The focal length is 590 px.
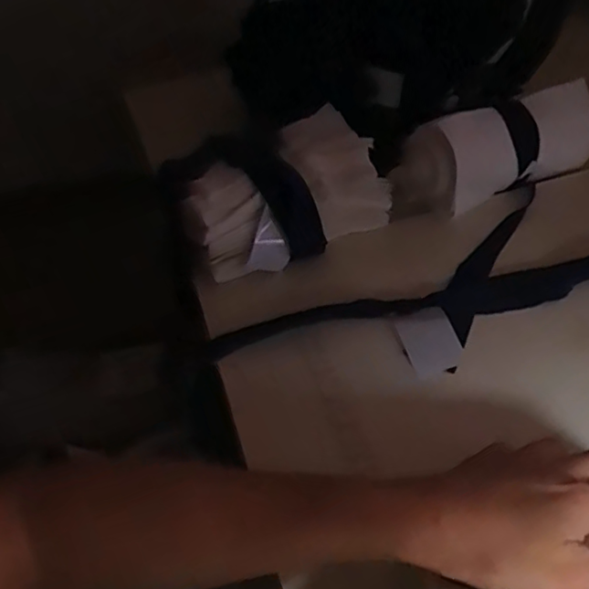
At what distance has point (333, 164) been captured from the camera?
530 millimetres

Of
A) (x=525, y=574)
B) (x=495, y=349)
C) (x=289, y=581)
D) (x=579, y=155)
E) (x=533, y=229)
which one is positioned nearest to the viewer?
(x=525, y=574)

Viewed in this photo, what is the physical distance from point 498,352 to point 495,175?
0.202m

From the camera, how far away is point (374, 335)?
478 mm

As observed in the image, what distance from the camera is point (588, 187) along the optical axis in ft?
1.918

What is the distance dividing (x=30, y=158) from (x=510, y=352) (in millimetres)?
701

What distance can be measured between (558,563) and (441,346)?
8.26 inches

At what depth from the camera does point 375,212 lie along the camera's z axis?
1.848ft

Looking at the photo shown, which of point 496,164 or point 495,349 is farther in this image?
point 496,164

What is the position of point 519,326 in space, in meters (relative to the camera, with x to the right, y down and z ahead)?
(0.183, 0.026, 0.480)

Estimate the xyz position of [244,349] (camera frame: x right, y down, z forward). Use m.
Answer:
(-0.041, 0.044, 0.480)

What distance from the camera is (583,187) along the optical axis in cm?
58.5

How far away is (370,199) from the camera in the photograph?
0.551 metres

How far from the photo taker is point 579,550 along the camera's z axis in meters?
0.274

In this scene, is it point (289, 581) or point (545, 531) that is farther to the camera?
point (289, 581)

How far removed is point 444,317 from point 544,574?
0.236 metres

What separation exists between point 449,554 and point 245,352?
0.801ft

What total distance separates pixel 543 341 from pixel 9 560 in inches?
15.29

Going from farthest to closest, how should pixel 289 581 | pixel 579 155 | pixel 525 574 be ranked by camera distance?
pixel 579 155, pixel 289 581, pixel 525 574

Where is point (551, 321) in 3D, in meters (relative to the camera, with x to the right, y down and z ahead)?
(0.209, 0.022, 0.480)

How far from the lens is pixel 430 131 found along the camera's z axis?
0.564 meters

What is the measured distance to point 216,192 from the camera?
1.691 ft

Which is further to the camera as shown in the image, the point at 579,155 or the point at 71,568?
the point at 579,155
